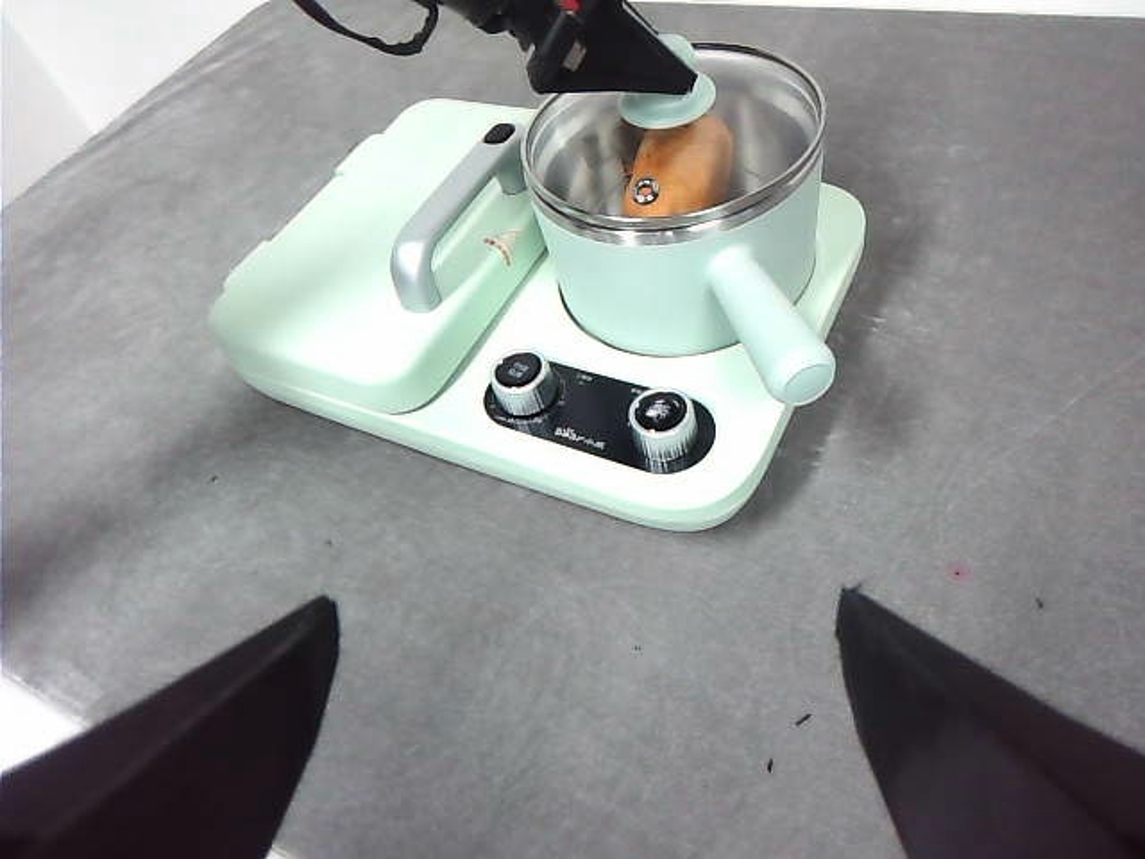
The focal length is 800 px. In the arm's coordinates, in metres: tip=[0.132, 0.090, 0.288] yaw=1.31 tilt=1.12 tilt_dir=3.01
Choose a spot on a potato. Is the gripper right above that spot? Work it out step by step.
Potato: at (678, 169)
Where the gripper would land: below the image
Offset right in the image ≈ 0.018 m
Offset up in the image ≈ 0.313 m
Image right, in the arm's axes = (cos(yaw), sin(yaw)) = (cos(1.31), sin(1.31)) = (0.258, 0.966)
Image up, in the arm's axes = (-sin(yaw), cos(yaw)) = (-0.966, 0.258)
Move = offset right × image right + offset up × image up = 0.018 × (0.258, 0.966) + 0.313 × (-0.966, 0.258) = (-0.298, 0.098) m
Goal = tip + move = (0.132, 0.090) + (-0.298, 0.098) = (-0.166, 0.188) m
Distance to move = √((-0.298)² + 0.098²) = 0.314 m
Lined up (within 0.02 m)? 0.314 ≥ 0.02, so no
